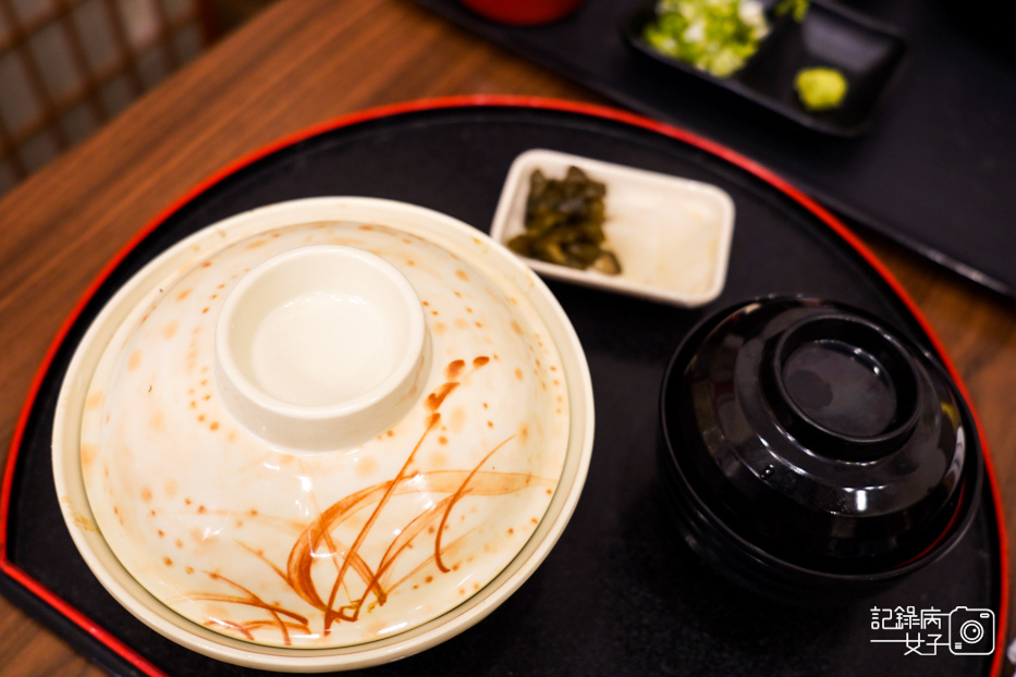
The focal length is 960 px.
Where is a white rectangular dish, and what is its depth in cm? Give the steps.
Pixel: (636, 228)
Edge pixels: (505, 186), (727, 258)
Size in the image = sqrt((727 - 505)**2 + (258 - 186)**2) = 233 px
Physical size ~ 9.7 cm
Depth = focal length * physical size / size in the image = 960 * 9.7 / 233 = 40.0 cm
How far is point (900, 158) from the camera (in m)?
0.451
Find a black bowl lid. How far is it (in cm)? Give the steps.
Pixel: (819, 434)
Edge pixels: (675, 358), (958, 508)
Size in the image = sqrt((958 - 675)**2 + (508 - 358)**2) = 320 px
Physical size ~ 9.4 cm
Depth = focal length * physical size / size in the image = 960 * 9.4 / 320 = 28.2 cm
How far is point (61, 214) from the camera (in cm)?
39.6
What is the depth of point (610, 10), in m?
0.492
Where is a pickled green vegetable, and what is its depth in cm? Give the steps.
Pixel: (566, 222)
Edge pixels: (537, 170), (600, 271)
Size in the image = sqrt((600 - 537)**2 + (271 - 170)**2) = 119 px
Physical size ~ 4.8 cm
Depth = focal length * physical size / size in the image = 960 * 4.8 / 119 = 38.7 cm
